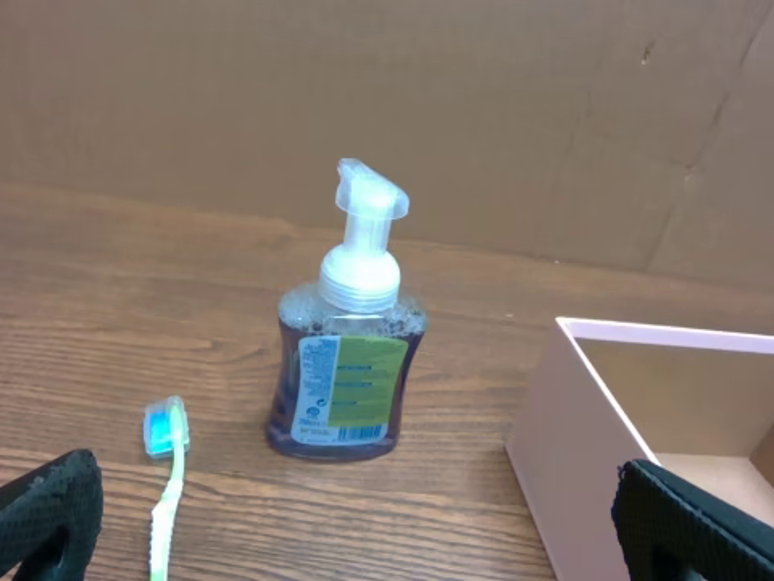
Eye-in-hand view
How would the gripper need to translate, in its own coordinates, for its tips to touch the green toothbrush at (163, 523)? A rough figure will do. Left by 10 cm, down by 15 cm and forward by 11 cm
